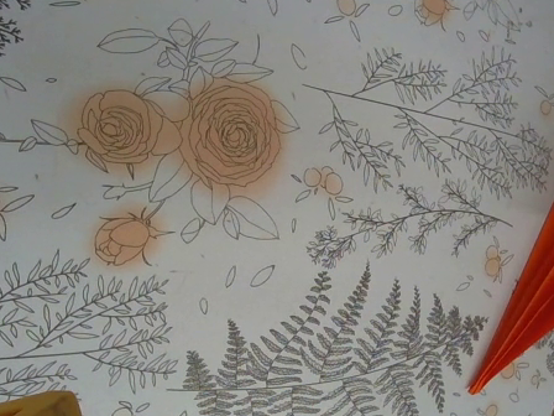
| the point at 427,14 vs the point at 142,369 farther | point at 427,14 |
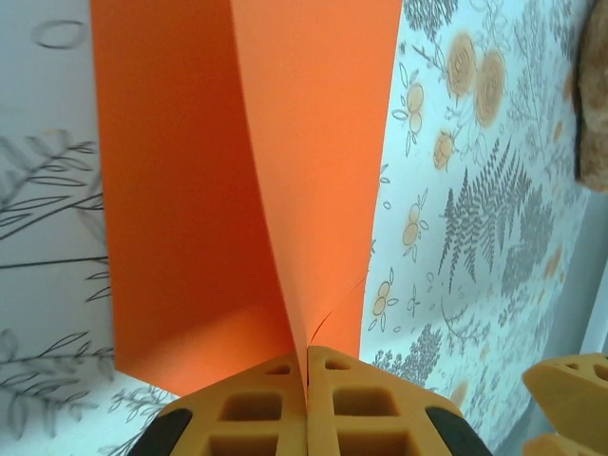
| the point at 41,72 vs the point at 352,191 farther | point at 352,191 |
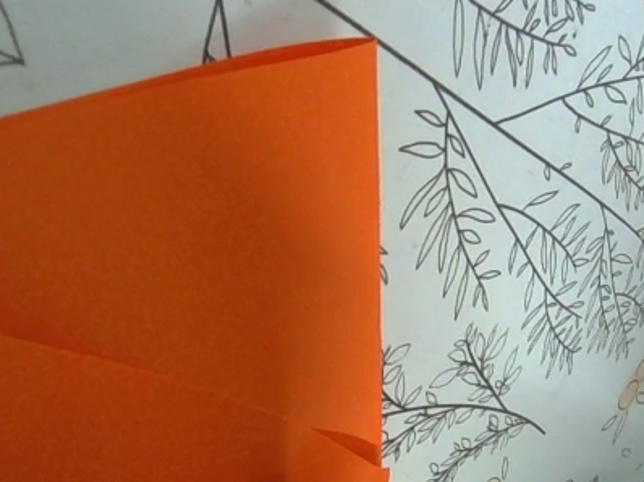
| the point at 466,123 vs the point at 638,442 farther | point at 638,442 |
